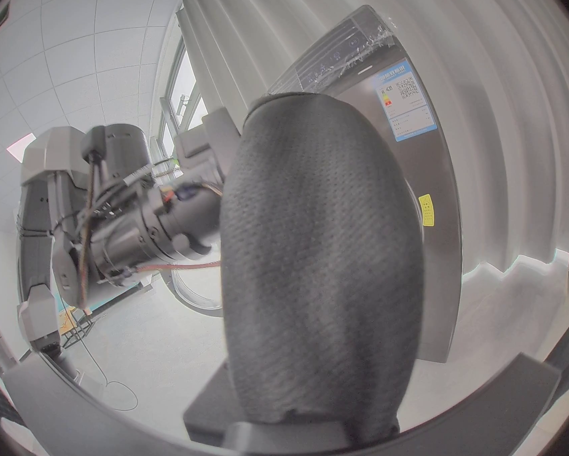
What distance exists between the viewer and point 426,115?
0.18m

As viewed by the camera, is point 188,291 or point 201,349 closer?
point 188,291

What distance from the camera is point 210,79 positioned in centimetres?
95.5

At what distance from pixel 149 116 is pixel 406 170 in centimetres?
390.5

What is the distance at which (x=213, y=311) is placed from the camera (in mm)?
540

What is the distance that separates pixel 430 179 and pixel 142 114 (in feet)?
12.63

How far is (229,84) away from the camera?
89.2 centimetres

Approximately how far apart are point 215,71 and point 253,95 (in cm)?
45.5

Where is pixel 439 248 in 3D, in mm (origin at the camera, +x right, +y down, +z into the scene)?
(272, 40, 245)

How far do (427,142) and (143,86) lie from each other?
331.7 centimetres

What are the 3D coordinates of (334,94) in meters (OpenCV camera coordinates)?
(0.090, -0.233, 0.252)

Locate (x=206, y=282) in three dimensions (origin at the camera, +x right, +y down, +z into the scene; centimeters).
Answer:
(-27.3, 19.3, 56.7)

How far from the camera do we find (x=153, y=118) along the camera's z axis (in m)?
2.42

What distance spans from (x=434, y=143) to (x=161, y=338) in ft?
5.46

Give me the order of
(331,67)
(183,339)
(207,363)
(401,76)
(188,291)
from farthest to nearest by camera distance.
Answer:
(183,339) → (207,363) → (188,291) → (331,67) → (401,76)

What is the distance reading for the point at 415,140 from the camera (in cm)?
20.5

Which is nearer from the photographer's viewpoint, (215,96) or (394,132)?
(394,132)

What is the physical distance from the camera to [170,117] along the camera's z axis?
2.18 meters

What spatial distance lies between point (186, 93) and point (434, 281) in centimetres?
277.9

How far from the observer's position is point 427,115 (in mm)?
175

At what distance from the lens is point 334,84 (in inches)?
9.38

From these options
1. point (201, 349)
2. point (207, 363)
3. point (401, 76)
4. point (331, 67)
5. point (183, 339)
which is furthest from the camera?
point (183, 339)

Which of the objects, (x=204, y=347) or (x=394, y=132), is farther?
(x=204, y=347)
